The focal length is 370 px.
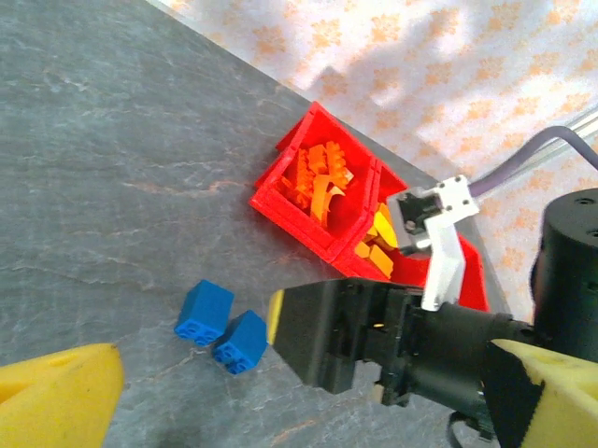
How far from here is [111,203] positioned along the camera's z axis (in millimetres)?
327

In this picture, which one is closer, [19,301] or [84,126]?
[19,301]

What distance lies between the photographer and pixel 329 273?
1.515 feet

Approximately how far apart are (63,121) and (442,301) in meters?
0.353

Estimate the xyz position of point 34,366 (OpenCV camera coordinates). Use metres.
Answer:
(-0.057, 0.031, 0.080)

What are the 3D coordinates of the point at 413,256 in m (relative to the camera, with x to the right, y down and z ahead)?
(0.074, 0.020, 0.230)

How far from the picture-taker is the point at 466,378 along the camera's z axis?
0.183 metres

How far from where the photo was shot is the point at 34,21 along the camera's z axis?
37.1 centimetres

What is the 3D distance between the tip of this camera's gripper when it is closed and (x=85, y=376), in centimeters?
5.0

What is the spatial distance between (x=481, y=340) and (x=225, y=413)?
0.696 ft

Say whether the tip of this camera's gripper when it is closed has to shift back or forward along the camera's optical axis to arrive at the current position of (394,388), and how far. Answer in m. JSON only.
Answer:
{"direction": "forward", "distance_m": 0.097}

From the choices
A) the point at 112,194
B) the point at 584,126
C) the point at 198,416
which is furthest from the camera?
the point at 584,126

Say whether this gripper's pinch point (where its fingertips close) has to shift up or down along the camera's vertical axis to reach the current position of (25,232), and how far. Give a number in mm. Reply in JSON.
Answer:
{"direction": "up", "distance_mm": 29}

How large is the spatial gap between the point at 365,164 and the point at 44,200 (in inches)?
14.82

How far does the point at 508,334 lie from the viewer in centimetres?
18.1

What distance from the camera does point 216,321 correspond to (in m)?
0.298

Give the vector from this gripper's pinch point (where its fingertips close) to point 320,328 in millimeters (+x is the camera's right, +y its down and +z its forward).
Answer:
(13, 21, 105)

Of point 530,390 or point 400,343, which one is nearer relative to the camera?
point 530,390

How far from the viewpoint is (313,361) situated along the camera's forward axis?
0.198 meters

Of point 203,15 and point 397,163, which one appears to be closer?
point 203,15

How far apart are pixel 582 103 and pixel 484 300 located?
0.522 m

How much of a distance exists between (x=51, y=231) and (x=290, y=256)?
239mm

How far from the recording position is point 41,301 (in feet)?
0.846

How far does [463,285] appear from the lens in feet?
1.855

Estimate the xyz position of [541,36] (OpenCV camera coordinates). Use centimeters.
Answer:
(42.0, -32.0, 61.9)

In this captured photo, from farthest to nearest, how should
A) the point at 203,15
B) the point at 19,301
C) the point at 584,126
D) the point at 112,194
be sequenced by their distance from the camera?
the point at 584,126 → the point at 203,15 → the point at 112,194 → the point at 19,301

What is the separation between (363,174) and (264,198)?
0.542 feet
